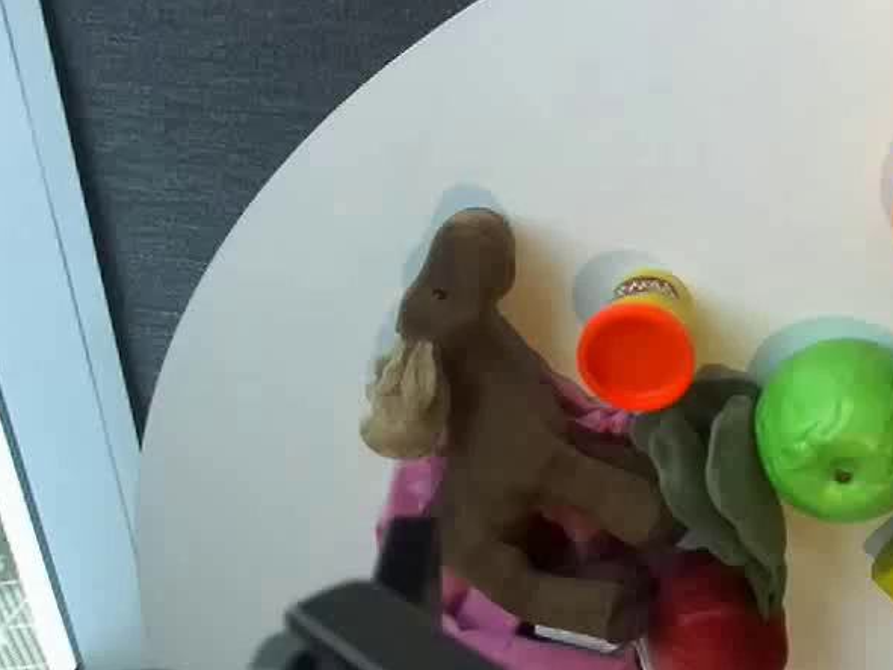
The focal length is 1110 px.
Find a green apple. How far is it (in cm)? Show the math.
Position in the image: (845, 436)
Edge pixels: (847, 339), (847, 521)
Span in pixels = 521 - 339 = 182 px
True span ≈ 7.8 cm
Depth = focal length × true span / span in pixels = 1110 × 7.8 / 182 = 47.6 cm
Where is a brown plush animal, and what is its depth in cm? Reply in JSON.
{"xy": [497, 455], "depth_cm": 51.1}
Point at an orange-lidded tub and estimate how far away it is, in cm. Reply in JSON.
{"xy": [635, 353], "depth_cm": 48.4}
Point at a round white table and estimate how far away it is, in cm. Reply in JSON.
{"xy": [284, 353], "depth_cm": 59.1}
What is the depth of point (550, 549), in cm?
56.7
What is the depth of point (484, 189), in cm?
51.4
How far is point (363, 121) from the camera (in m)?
0.511
